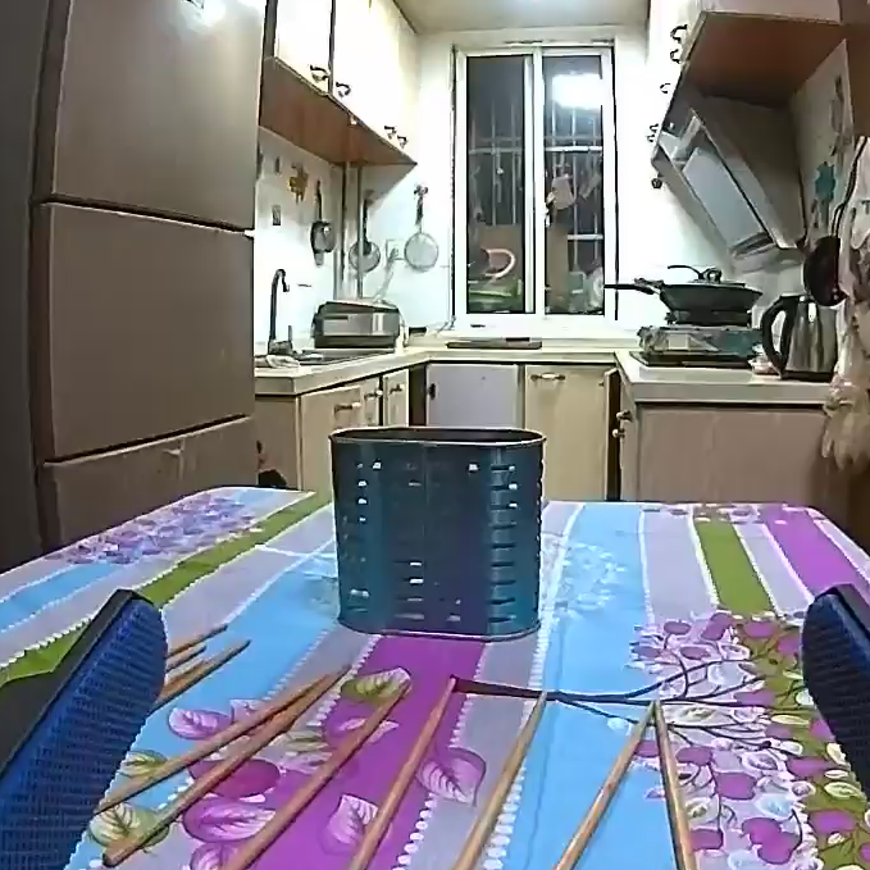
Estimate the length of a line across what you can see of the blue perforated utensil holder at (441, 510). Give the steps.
True size ≈ 14.2 cm
Edges: (336, 533), (538, 533)
Size in the image = 538 − 336 = 202 px
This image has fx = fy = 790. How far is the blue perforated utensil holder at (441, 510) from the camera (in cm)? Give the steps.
Depth = focal length × true size / size in the image = 790 × 14.2 / 202 = 55.5 cm
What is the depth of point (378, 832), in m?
0.29
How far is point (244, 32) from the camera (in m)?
1.36
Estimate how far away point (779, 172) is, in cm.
225.8
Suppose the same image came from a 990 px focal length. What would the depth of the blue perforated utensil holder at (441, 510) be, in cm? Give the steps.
Depth = focal length × true size / size in the image = 990 × 14.2 / 202 = 69.6 cm
